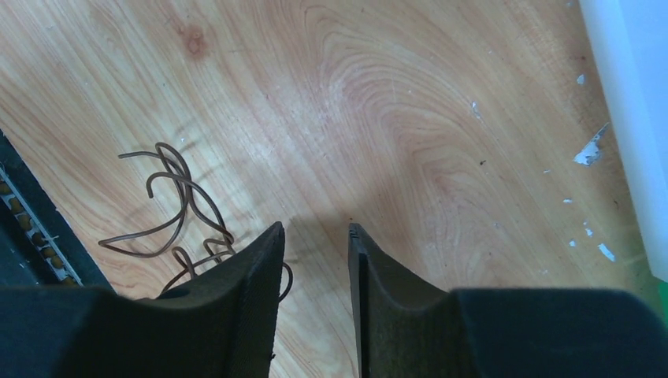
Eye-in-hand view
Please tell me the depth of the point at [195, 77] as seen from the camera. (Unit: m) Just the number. 0.155
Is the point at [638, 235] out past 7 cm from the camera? Yes
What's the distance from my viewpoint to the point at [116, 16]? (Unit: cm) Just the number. 15.7
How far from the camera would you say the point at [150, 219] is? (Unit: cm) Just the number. 17.0
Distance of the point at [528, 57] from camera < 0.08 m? No
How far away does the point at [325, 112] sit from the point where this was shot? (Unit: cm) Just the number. 14.8
